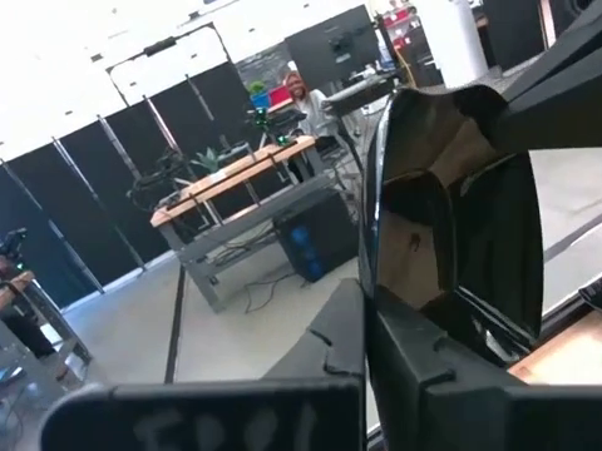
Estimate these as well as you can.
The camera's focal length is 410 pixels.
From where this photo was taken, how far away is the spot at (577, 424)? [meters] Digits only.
0.035
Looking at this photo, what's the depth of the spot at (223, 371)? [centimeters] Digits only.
235.2
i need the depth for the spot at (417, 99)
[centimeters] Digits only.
10.8
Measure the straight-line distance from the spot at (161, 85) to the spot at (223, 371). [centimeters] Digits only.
295.0
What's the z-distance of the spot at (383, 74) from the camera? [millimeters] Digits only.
3108
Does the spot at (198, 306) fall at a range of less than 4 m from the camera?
yes
